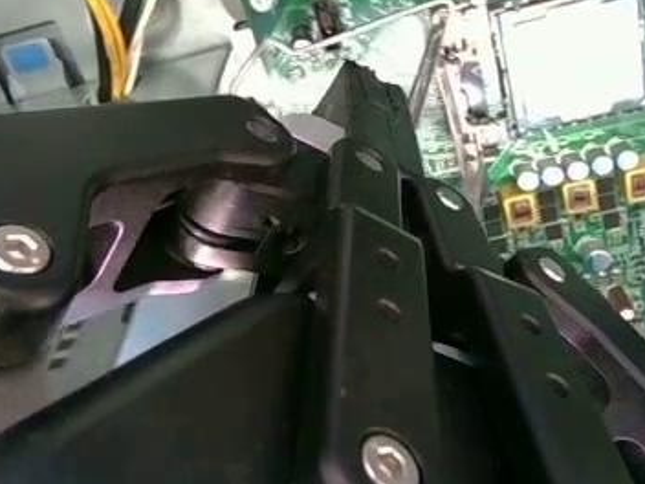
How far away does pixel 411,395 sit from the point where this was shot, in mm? 75mm
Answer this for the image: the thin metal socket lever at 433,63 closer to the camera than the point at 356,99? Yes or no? no
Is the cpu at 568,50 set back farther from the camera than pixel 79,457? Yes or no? yes
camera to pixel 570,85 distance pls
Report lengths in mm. 203mm
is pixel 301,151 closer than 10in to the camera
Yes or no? yes
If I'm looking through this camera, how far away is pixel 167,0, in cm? 20.6cm
